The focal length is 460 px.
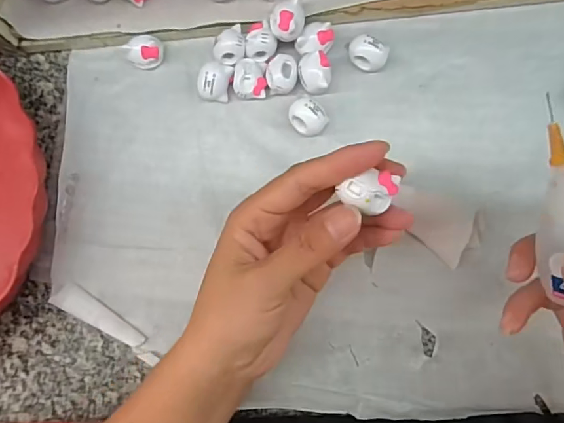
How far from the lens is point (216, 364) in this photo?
0.210m

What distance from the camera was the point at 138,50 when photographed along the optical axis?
30.9 cm

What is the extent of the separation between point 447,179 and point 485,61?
0.083 m

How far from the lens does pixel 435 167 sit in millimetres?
289

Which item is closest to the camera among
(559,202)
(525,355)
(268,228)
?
(559,202)

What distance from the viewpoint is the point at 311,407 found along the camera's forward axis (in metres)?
0.285

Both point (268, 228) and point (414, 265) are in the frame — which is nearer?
point (268, 228)

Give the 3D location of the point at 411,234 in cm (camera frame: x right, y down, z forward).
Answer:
(8.0, 1.4, 28.4)

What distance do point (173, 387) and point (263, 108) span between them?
0.185 m

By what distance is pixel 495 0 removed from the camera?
0.954 feet

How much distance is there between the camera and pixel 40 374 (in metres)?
0.312

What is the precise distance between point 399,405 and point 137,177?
0.226m

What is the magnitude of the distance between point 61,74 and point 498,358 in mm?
355

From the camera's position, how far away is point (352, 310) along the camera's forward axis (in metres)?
0.289

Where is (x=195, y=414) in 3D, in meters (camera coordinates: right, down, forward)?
(-0.044, 0.102, 0.230)

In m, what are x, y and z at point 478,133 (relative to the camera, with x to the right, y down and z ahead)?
(0.124, -0.049, 0.289)

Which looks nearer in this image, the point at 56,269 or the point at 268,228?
the point at 268,228

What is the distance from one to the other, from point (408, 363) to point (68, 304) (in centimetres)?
22.8

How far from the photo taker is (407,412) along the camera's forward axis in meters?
0.283

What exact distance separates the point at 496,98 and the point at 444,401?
19.3cm

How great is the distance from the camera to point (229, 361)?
212 millimetres

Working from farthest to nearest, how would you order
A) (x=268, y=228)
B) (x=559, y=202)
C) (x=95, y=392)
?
(x=95, y=392) → (x=268, y=228) → (x=559, y=202)
